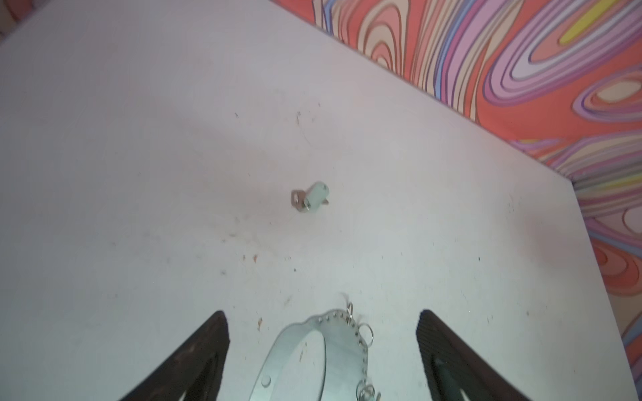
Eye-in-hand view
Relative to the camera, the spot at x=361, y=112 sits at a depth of 41 centimetres.
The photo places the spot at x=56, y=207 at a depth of 21 centimetres.
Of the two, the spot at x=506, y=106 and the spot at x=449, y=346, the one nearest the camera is the spot at x=449, y=346.
